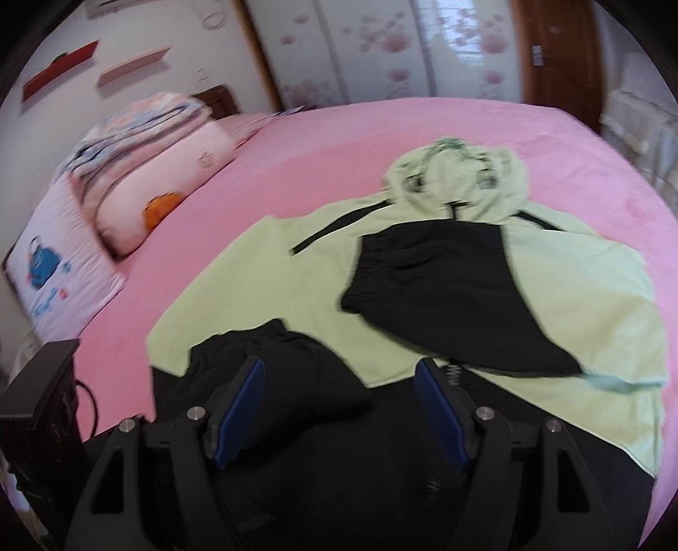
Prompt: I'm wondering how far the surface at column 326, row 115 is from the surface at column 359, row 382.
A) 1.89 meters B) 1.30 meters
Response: B

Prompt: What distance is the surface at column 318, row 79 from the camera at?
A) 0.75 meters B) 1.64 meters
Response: B

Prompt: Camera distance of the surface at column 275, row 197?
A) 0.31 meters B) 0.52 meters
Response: B

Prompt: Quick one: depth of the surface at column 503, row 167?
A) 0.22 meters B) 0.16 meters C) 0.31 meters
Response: C

